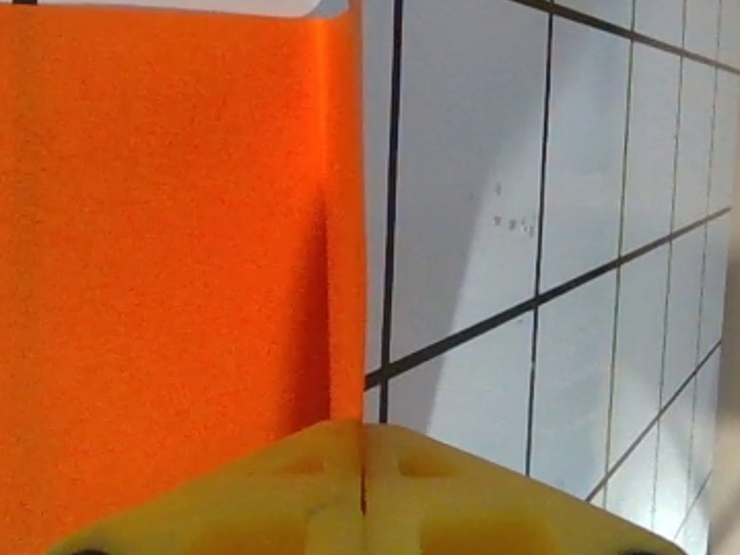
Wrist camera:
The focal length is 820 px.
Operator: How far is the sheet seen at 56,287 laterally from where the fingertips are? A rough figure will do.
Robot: Around 4 cm left.
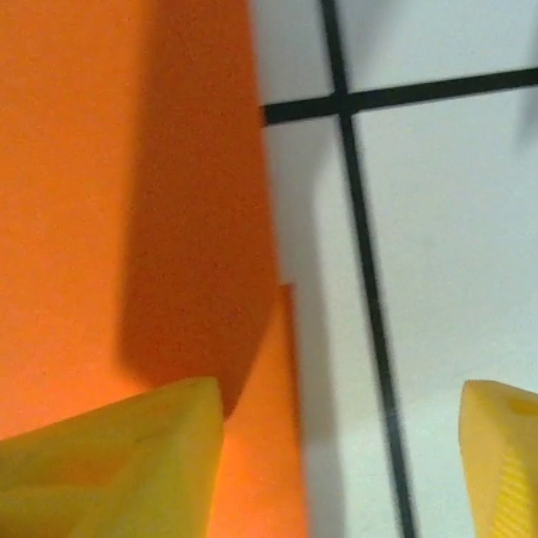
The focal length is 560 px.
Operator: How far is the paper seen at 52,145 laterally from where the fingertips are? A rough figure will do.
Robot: Around 5 cm left.
